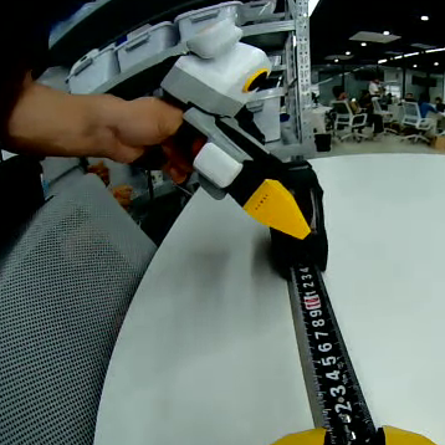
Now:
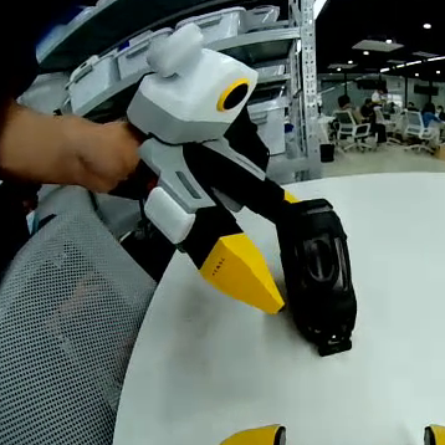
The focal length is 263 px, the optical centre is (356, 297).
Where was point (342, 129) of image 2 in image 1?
[339, 119]
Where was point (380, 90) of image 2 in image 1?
[377, 81]
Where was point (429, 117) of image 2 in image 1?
[426, 108]
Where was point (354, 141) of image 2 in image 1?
[351, 131]
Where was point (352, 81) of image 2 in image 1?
[350, 72]
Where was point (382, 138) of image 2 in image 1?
[378, 128]
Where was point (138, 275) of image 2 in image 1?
[141, 240]
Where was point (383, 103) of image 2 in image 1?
[381, 94]
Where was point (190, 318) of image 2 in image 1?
[186, 271]
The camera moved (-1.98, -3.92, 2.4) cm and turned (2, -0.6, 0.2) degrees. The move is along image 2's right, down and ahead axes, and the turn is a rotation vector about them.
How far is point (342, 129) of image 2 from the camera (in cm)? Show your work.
Same point in image 1: (339, 119)
Lens distortion: too large to triangulate
Depth ≈ 425.3 cm
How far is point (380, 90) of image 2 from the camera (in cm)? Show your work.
Same point in image 1: (377, 81)
Lens distortion: too large to triangulate
Depth ≈ 423.9 cm
